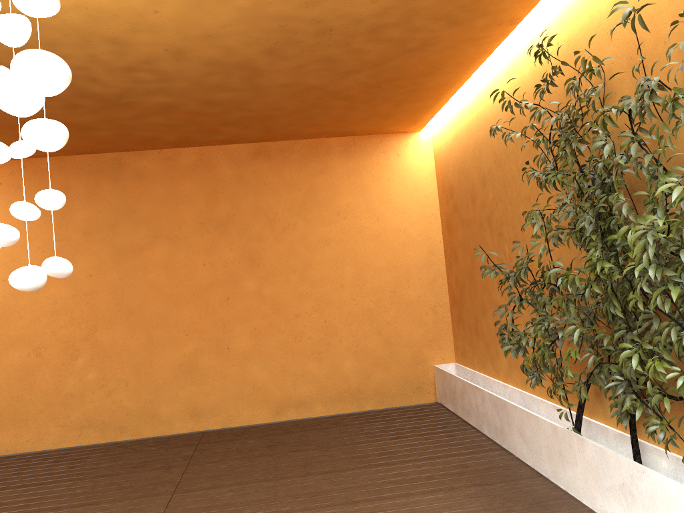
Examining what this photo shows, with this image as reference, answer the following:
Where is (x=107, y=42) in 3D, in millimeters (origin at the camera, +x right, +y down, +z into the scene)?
(-1429, -1307, 3616)

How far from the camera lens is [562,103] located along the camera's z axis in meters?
3.71

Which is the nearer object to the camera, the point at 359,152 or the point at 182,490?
the point at 182,490

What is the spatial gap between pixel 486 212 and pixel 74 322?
428cm

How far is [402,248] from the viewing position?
654cm

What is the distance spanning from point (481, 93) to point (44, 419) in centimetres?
531

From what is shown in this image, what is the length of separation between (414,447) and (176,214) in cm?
343

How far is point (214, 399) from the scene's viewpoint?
20.5 feet

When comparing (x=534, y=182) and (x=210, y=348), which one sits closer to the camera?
(x=534, y=182)

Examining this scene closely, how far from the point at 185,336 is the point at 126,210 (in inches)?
57.5

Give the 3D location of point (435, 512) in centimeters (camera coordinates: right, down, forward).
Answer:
(55, 150, 347)

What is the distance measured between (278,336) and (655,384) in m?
4.02

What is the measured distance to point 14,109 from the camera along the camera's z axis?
6.03ft

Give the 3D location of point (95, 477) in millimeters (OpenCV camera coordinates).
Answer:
(-2017, 1809, 4854)

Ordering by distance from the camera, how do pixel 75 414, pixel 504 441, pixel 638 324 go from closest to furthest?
1. pixel 638 324
2. pixel 504 441
3. pixel 75 414

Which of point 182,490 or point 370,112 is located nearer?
point 182,490

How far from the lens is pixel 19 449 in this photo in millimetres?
5997

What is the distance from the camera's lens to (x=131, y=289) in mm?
6202

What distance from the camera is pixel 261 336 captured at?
632 cm

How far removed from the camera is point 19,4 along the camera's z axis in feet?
5.48

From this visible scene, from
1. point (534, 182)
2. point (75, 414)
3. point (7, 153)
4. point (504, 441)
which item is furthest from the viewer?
point (75, 414)

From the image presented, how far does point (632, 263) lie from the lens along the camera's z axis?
232 cm

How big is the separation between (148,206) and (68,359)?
177 centimetres
